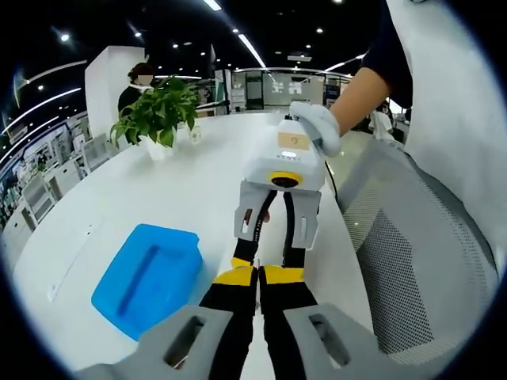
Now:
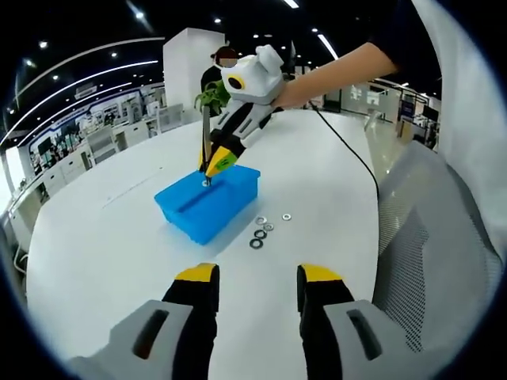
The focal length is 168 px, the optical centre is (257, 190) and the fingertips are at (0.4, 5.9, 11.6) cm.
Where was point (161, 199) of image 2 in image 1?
[98, 299]
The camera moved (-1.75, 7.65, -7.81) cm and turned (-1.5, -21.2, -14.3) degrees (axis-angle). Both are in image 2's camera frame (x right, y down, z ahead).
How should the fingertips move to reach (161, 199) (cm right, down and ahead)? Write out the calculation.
Same point in image 1: (98, 299)
Lens distortion: too large to triangulate
Depth by eye ≈ 26.1 cm
Right of the camera ≈ -16.9 cm
Down from the camera ≈ 1.5 cm
From the fingertips = (right, down, depth) − fingertips = (-16.9, 1.5, 26.1) − (0.4, 5.9, 11.6) = (-17.3, -4.4, 14.5) cm
If I closed now, would that point be between the fingertips? no
